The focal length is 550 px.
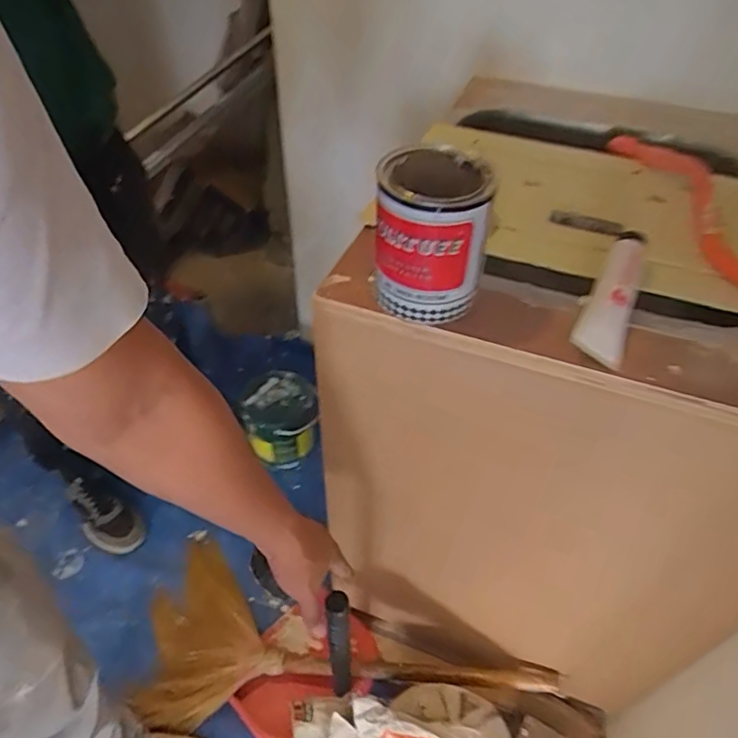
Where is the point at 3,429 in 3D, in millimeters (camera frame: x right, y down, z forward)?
(-989, 163, 1492)

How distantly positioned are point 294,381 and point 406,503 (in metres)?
0.679

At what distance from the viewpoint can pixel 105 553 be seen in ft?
4.233

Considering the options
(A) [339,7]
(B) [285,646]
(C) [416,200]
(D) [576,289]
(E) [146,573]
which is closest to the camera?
(C) [416,200]

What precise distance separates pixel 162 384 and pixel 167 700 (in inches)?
37.69

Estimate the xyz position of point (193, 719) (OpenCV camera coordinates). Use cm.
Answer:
(-32.6, 65.4, 103.0)

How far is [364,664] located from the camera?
3.381ft

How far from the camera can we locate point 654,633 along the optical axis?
74.3cm

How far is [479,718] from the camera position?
870 millimetres

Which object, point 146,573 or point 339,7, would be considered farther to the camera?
point 146,573

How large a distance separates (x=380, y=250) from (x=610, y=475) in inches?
13.73

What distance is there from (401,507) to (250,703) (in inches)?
21.78

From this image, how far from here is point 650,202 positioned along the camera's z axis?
0.644 meters

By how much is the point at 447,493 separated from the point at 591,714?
648mm

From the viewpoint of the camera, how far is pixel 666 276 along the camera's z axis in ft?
1.811

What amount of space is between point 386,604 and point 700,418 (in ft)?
2.362

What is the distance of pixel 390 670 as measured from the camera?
101.3 cm

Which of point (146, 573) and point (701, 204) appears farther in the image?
point (146, 573)

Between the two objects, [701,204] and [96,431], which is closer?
[96,431]

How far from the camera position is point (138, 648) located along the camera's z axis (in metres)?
1.142

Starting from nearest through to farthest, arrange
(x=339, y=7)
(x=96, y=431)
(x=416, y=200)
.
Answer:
(x=96, y=431)
(x=416, y=200)
(x=339, y=7)

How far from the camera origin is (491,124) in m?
0.816

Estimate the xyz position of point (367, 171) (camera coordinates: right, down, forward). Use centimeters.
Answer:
(-0.3, -45.9, 128.3)
